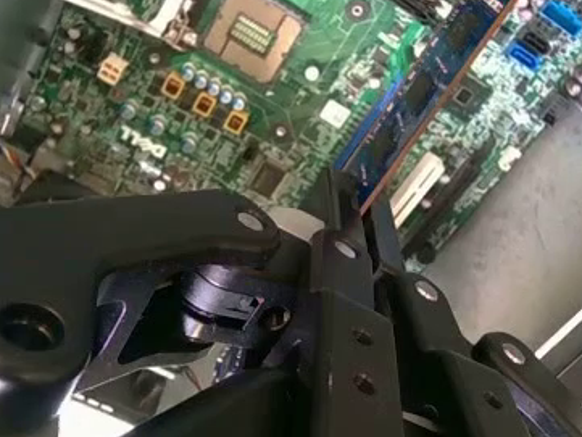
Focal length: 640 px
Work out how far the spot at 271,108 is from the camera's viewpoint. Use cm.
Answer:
It's 34.3 centimeters away.
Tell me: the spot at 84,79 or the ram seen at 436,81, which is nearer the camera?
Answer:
Pretty sure it's the ram seen at 436,81.
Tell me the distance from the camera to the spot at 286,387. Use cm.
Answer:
Roughly 8.5 centimeters from the viewpoint.
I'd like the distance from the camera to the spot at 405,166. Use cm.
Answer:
About 35.6 centimeters.
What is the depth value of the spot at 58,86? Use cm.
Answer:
About 34.3 centimeters from the camera.
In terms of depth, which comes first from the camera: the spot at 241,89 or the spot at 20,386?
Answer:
Going with the spot at 20,386.
